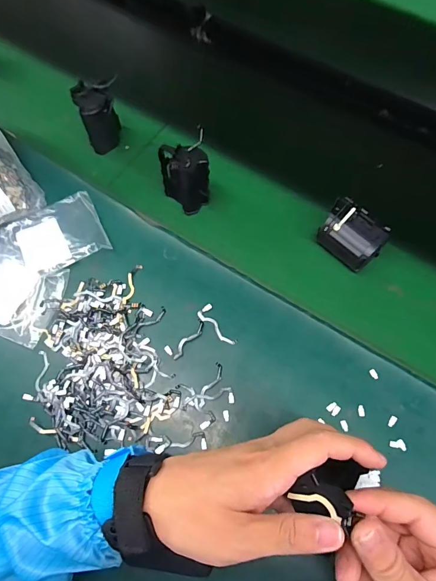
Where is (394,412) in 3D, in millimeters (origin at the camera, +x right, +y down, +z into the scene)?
(174, 122, 336)

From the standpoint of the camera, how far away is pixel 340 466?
0.25m

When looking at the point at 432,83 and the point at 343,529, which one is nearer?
the point at 343,529

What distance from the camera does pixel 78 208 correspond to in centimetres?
45.6

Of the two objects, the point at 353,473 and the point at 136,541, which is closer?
the point at 136,541

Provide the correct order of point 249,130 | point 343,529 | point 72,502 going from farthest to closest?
point 249,130 > point 72,502 > point 343,529

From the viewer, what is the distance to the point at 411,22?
2.110 feet

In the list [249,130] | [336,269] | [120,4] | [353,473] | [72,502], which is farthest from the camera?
[249,130]

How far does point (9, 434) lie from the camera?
350 millimetres

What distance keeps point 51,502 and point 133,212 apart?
12.64 inches

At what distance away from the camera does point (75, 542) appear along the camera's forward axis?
0.714 feet

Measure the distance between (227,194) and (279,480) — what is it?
34.4 centimetres

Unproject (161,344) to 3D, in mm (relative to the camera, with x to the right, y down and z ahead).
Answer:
(-60, 61, 375)

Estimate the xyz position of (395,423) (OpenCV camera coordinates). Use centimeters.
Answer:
(17.5, 13.2, 33.2)

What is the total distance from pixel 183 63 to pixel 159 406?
0.61 m

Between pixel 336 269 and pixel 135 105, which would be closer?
pixel 336 269

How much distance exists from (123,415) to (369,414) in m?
0.24

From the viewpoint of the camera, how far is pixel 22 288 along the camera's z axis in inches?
15.98

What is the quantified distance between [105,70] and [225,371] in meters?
0.58

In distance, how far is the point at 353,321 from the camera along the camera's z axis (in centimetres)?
39.5

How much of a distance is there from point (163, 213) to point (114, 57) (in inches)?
15.33

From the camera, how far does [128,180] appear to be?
480 millimetres

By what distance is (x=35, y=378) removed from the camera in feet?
1.20
